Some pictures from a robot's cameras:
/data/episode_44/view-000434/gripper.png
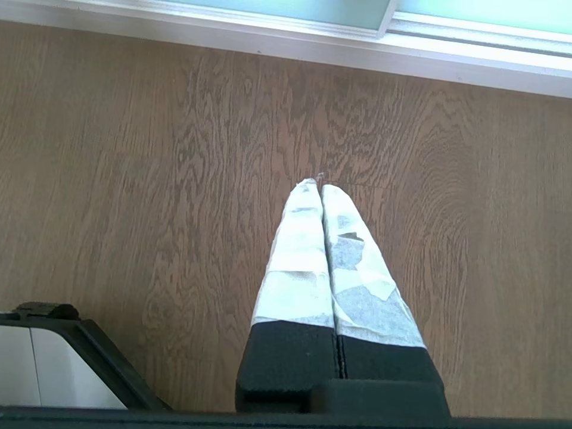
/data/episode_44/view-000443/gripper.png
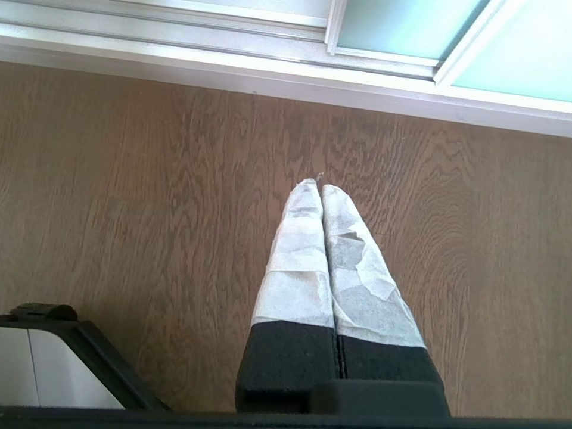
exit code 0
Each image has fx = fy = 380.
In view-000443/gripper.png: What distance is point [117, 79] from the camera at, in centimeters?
69 cm
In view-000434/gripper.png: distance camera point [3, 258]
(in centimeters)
63 cm
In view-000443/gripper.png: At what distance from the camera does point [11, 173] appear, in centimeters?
65 cm
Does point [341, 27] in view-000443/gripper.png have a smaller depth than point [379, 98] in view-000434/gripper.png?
yes
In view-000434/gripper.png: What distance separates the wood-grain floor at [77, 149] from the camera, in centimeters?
67 cm
